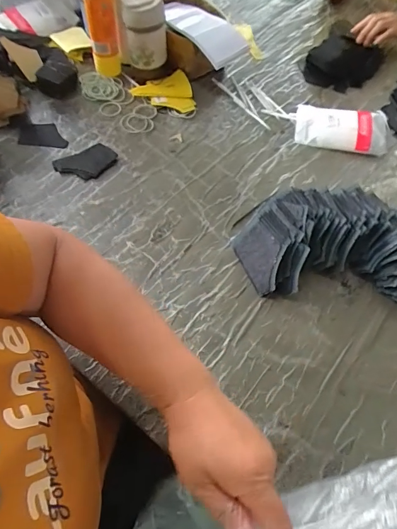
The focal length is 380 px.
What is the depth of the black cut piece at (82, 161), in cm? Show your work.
Edge pixels: (61, 174), (116, 152)
Physical span ≈ 10.7 cm
Apparent span = √((116 - 61)² + (174 - 152)²) = 59 px
Depth = focal length · physical span / apparent span = 380 · 10.7 / 59 = 68.9 cm
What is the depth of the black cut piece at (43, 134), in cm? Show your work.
Edge pixels: (18, 137), (68, 141)
Physical span ≈ 9.5 cm
Apparent span = √((68 - 18)² + (141 - 137)²) = 50 px
Depth = focal length · physical span / apparent span = 380 · 9.5 / 50 = 72.2 cm
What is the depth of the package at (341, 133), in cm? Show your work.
Edge pixels: (295, 126), (387, 134)
Physical span ≈ 18.4 cm
Apparent span = √((387 - 295)² + (134 - 126)²) = 92 px
Depth = focal length · physical span / apparent span = 380 · 18.4 / 92 = 76.0 cm
